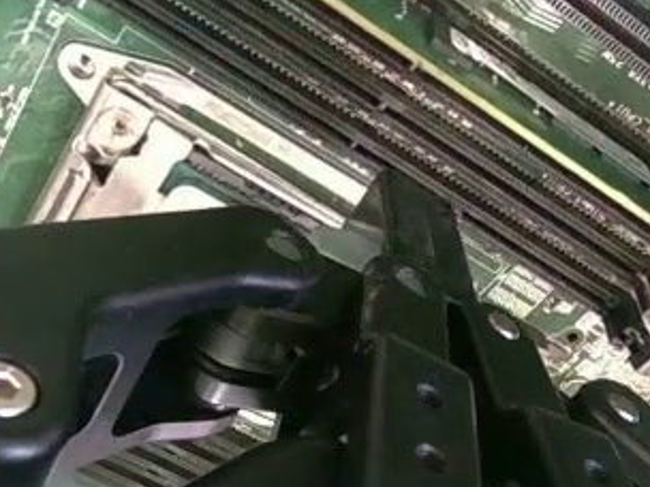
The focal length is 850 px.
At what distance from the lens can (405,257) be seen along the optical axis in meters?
0.129

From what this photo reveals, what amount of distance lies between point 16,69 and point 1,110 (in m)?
0.011

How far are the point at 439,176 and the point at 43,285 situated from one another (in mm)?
111

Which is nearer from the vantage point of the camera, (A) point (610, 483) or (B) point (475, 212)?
(A) point (610, 483)

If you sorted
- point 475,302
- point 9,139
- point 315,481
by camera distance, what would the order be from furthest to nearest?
point 9,139, point 475,302, point 315,481

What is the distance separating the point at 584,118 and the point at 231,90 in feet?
0.233

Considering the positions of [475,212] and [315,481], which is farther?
[475,212]

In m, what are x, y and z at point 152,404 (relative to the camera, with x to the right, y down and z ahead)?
(-0.022, 0.020, 0.106)

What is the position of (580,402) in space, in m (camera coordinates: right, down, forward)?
(0.035, 0.022, 0.115)

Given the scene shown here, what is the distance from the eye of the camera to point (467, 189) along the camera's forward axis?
18.4cm

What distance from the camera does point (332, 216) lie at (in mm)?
186

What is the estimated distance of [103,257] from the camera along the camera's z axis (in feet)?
0.306

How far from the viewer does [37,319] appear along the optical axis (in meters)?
0.080

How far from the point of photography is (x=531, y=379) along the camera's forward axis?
0.113 m

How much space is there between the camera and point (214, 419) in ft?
0.359

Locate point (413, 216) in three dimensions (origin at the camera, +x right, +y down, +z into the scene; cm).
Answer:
(1.5, -0.5, 14.5)

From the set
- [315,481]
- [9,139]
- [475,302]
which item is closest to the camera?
[315,481]

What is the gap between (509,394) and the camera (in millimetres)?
107

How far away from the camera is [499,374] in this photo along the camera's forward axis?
11.0 centimetres

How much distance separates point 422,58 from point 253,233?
0.060 m

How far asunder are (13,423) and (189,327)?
4.0 centimetres

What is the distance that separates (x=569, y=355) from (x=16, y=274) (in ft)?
0.509
